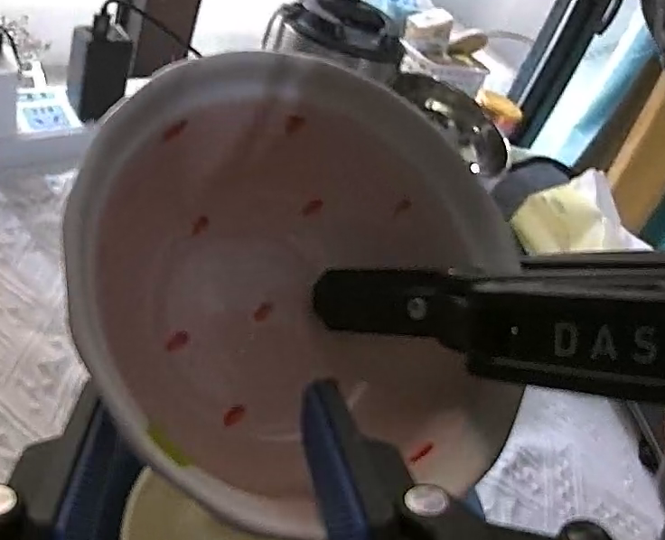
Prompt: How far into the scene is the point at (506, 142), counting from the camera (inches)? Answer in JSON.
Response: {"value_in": 17.3}

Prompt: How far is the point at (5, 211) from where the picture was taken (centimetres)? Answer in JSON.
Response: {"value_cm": 32.3}

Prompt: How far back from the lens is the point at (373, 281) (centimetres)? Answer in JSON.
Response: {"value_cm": 14.6}

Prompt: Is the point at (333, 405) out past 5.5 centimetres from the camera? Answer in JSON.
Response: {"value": true}

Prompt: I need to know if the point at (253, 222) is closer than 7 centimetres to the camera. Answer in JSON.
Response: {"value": false}

